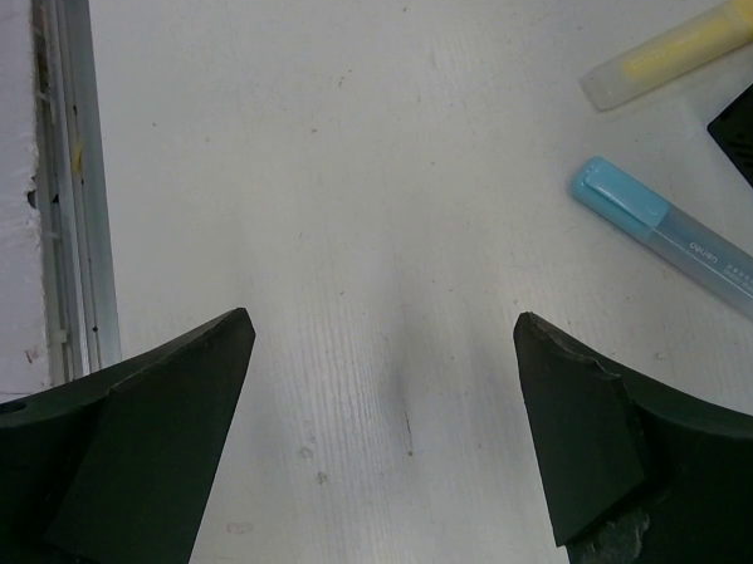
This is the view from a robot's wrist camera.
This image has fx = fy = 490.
Which way in the image should the yellow highlighter at <698, 35> be dragged so it ends up nearer the metal rail at <69, 175>, right or left? Answer: left
If the metal rail at <69, 175> were nudged slightly rightward in the image, would it get farther sideways from the yellow highlighter at <698, 35>? Answer: no
